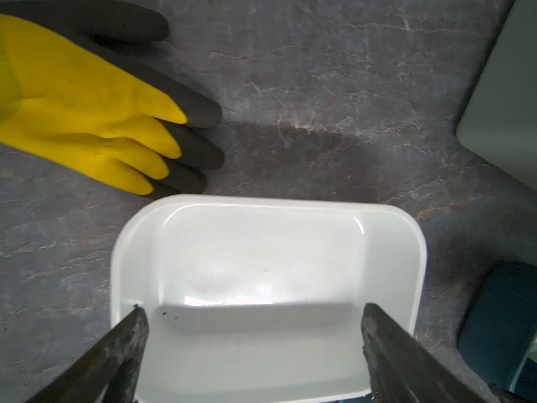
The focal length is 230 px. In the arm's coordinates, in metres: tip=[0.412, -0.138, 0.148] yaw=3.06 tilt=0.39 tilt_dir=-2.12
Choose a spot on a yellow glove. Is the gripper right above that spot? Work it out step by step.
Yellow glove: at (30, 85)
Going straight down, the gripper lands at: (227, 237)
Error right in the image: about -0.139 m
Error up in the image: about 0.117 m
Image right, in the arm's axes = (cos(yaw), sin(yaw)) = (cos(3.06), sin(3.06)) = (-0.997, 0.082)
Image up, in the arm's axes = (-sin(yaw), cos(yaw)) = (-0.082, -0.997)
Move = error right * image right + error up * image up = -0.139 * (-0.997, 0.082) + 0.117 * (-0.082, -0.997) = (0.129, -0.128) m
New position = tip + move = (0.412, -0.138) + (0.129, -0.128) = (0.541, -0.266) m
Length of the move = sqrt(0.129^2 + (-0.128)^2) = 0.182 m
Lined up (within 0.02 m)? 0.182 >= 0.02, so no
